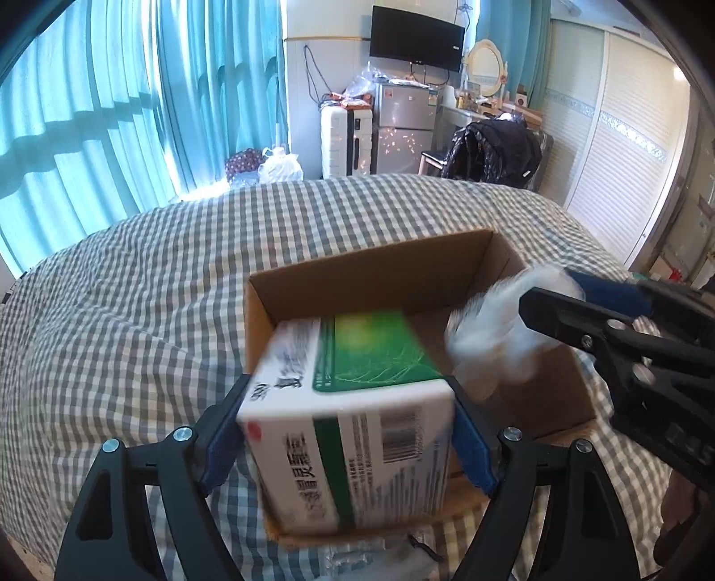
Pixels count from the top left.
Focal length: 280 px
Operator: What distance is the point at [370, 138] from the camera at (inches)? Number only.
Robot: 53.7
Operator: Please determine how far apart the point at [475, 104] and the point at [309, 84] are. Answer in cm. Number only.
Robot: 111.7
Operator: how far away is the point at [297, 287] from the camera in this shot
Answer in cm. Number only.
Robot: 21.6
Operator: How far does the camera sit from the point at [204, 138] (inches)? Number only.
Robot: 52.2
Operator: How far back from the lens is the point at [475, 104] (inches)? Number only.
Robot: 54.1
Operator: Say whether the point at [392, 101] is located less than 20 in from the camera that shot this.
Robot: No
